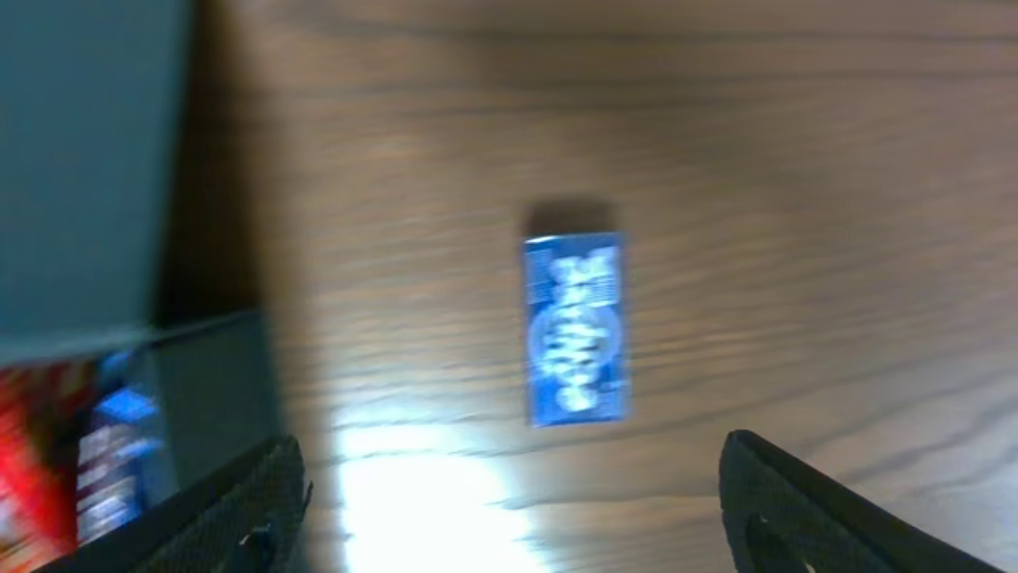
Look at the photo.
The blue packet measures four centimetres across.
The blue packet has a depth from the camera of twenty-one centimetres.
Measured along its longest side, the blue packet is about eight centimetres.
